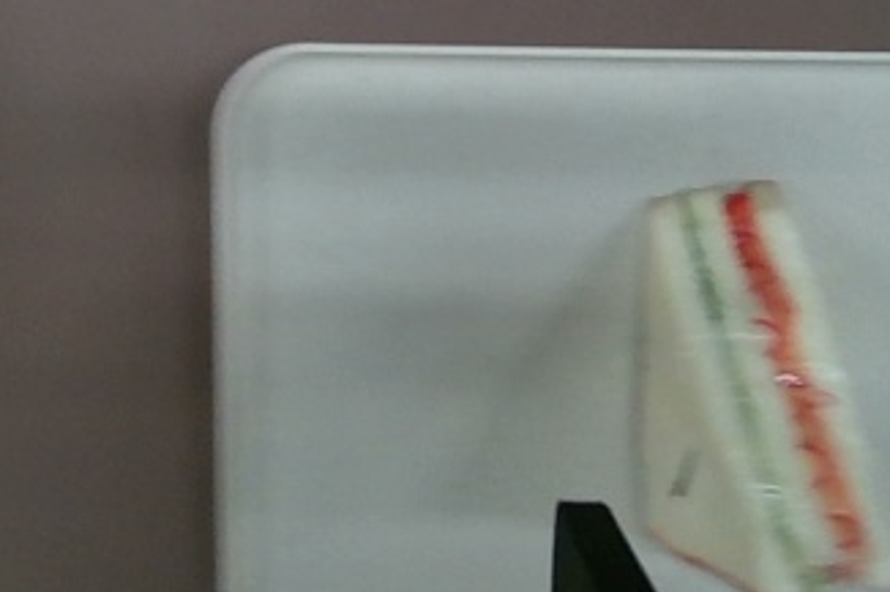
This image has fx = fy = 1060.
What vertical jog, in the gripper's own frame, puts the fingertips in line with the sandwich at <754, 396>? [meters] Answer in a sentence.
You'd move 0.052 m down.

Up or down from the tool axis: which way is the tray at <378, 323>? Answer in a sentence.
You'd move down.

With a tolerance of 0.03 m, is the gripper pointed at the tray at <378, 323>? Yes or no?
no

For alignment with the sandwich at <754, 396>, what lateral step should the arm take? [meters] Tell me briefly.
0.154 m to the right, roughly.

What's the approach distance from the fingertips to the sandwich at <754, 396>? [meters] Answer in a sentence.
I'd say 0.180 m.

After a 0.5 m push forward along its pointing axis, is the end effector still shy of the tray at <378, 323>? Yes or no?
no

